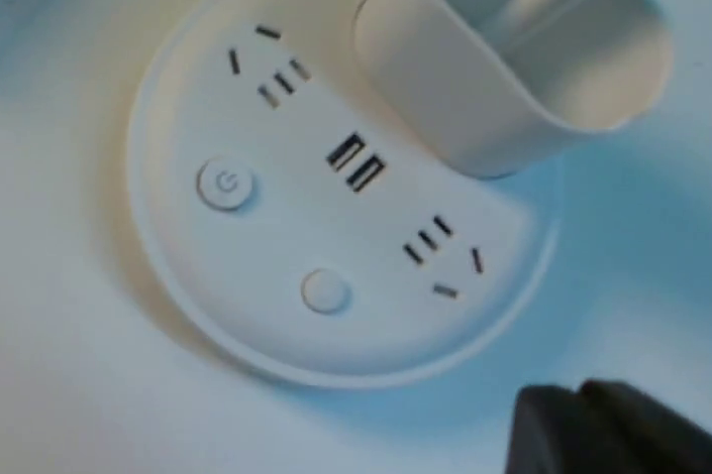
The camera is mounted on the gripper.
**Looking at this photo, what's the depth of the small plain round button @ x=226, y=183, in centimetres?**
25.6 cm

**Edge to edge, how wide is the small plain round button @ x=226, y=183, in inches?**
0.6 in

